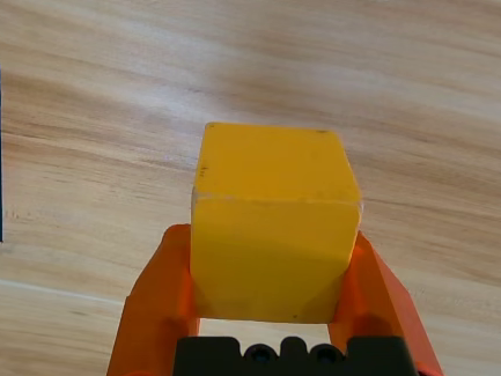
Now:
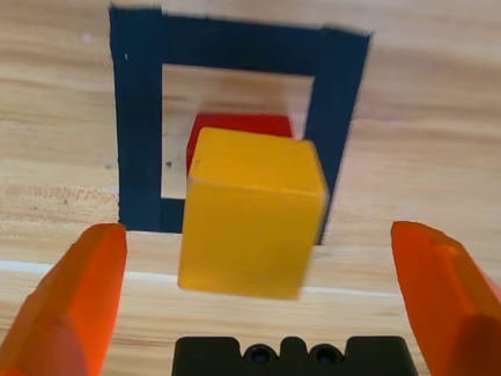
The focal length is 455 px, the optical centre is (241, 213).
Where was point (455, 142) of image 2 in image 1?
[94, 162]
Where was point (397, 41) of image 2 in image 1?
[22, 70]
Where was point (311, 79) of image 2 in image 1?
out of view
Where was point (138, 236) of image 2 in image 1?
out of view
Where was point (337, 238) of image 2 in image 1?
[14, 237]
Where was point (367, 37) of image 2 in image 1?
out of view
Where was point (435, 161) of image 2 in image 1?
[81, 176]
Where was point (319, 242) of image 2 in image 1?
[0, 239]
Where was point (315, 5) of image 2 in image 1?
out of view
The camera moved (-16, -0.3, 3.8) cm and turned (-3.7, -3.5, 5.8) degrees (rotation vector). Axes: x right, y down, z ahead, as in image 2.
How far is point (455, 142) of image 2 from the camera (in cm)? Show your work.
Match in image 1: (94, 162)
Lens distortion: small
Without the rotation = (94, 162) rotated by (3.7, 3.5, -5.8) degrees = (117, 147)
Parallax in x = 117 − 455 = -338 px
Pixels from centre = 117 − 241 = -124 px
Depth = (focal length × move right − pixels from centre × move ahead) ÷ parallax = (455 × (-16) − (-124) × 3.8) ÷ (-338) = (-7280 − (-471.2)) ÷ (-338) = -6808.8 ÷ (-338) = 20.1 cm
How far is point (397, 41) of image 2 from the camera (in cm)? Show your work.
Match in image 1: (22, 70)
Lens distortion: small
Without the rotation = (22, 70) rotated by (3.7, 3.5, -5.8) degrees = (37, 63)
Parallax in x = 37 − 397 = -360 px
Pixels from centre = 37 − 241 = -204 px
Depth = (focal length × move right − pixels from centre × move ahead) ÷ parallax = (455 × (-16) − (-204) × 3.8) ÷ (-360) = (-7280 − (-775.2)) ÷ (-360) = -6504.8 ÷ (-360) = 18.1 cm
